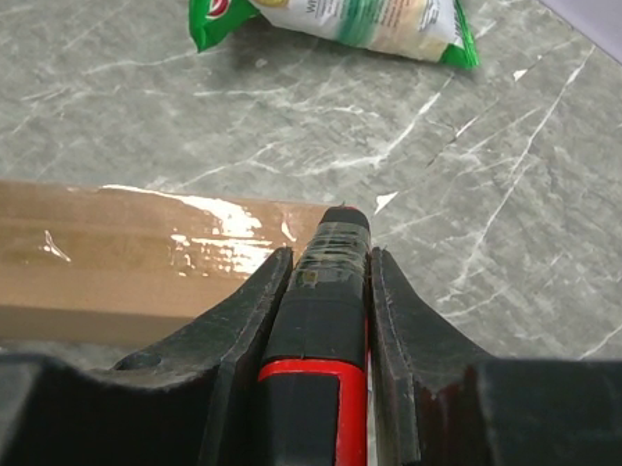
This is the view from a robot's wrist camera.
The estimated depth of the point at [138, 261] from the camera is 26 cm.
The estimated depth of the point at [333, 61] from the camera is 51 cm.
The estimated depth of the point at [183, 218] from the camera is 27 cm.
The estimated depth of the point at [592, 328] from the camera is 44 cm.
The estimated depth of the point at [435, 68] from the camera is 52 cm.
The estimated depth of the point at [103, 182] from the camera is 47 cm.
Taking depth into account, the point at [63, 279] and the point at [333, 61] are 34 cm apart.
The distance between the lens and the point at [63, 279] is 26 cm.
